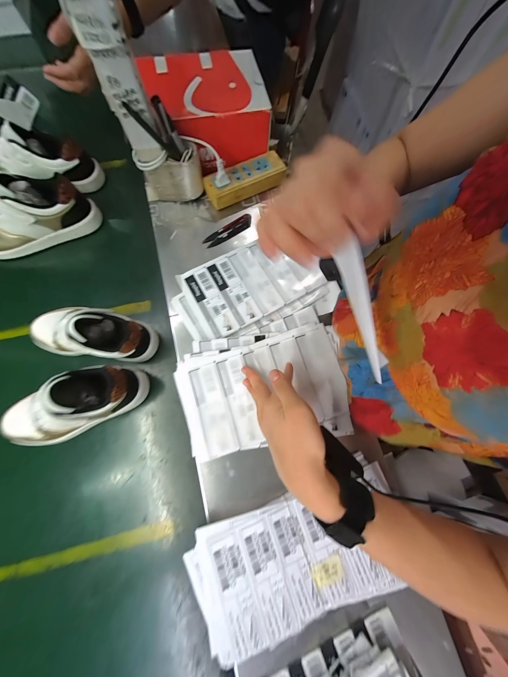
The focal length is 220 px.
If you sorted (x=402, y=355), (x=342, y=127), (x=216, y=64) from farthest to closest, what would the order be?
(x=342, y=127) > (x=216, y=64) > (x=402, y=355)

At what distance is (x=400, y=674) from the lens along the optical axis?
23.7cm

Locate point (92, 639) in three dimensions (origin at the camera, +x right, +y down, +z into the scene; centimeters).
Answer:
(-21.5, 40.0, 29.2)

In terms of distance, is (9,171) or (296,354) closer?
(296,354)

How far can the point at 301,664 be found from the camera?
258 millimetres

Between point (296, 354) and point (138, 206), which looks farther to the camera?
point (138, 206)

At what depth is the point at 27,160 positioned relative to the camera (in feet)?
1.27

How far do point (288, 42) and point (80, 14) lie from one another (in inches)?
37.16

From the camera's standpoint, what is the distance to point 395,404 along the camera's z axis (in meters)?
0.24

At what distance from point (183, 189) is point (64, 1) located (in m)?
0.20

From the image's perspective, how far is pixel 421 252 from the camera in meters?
0.20

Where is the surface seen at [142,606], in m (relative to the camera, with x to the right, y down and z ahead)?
(-0.150, 0.361, 0.295)

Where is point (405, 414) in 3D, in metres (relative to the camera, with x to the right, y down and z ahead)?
(0.165, 0.082, 0.235)

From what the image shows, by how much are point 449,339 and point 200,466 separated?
32.2 cm

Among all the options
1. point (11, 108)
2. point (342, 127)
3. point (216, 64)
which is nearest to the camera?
point (11, 108)

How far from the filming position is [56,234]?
0.41 m

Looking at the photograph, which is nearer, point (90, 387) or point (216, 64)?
point (90, 387)

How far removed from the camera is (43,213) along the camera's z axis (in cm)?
37.2

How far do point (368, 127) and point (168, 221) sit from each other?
72.7 cm

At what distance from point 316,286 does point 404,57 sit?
579 mm

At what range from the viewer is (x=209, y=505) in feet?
0.99

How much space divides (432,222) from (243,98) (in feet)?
1.61

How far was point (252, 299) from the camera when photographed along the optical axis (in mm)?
371
